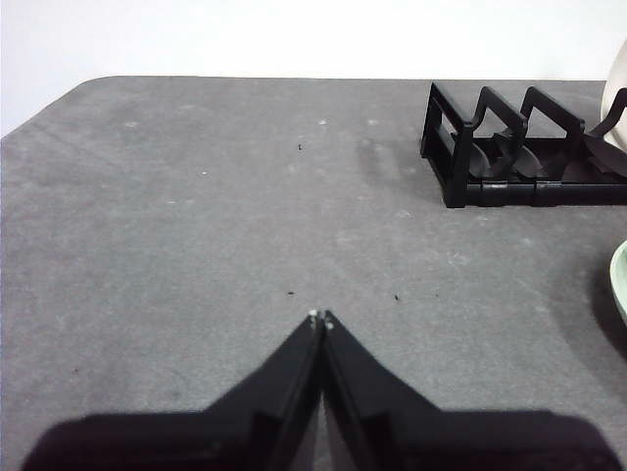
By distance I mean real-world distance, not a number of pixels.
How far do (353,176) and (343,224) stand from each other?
9.0cm

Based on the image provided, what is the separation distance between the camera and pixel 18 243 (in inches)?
13.68

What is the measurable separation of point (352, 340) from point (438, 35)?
0.727m

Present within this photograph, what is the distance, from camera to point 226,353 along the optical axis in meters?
0.263

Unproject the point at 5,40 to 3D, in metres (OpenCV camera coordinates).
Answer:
(-0.491, -0.304, 0.689)

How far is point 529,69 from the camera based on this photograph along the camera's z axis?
75.8 centimetres

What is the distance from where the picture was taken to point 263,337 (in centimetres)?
27.3

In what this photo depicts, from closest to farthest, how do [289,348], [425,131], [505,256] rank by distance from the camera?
[289,348], [505,256], [425,131]

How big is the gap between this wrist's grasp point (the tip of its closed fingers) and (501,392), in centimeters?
16.0

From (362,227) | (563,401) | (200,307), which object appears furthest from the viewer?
(362,227)

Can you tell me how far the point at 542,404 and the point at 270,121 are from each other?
0.448 meters

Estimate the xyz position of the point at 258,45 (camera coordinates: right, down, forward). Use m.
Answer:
(-0.100, -0.304, 0.713)

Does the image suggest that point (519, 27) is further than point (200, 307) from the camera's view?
Yes

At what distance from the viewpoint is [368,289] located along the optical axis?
12.19 inches

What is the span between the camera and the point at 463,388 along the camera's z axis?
0.806 feet

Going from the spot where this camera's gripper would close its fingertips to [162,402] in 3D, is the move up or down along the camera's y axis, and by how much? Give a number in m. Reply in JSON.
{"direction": "down", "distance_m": 0.061}

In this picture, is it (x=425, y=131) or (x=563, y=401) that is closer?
(x=563, y=401)

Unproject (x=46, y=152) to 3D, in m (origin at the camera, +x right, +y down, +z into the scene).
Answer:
(-0.295, -0.090, 0.481)

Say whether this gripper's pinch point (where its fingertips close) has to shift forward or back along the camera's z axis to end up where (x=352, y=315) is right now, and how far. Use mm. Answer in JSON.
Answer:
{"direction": "forward", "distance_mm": 157}

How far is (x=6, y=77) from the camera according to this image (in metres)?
0.717

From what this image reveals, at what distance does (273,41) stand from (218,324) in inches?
22.22

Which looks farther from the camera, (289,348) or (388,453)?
(289,348)

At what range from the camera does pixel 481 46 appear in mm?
733

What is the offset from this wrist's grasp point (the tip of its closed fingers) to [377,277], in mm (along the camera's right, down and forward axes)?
(41, 3, 189)

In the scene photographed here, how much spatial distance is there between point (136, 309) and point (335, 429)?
22.7cm

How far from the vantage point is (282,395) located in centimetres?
8.4

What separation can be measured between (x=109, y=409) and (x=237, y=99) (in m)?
0.499
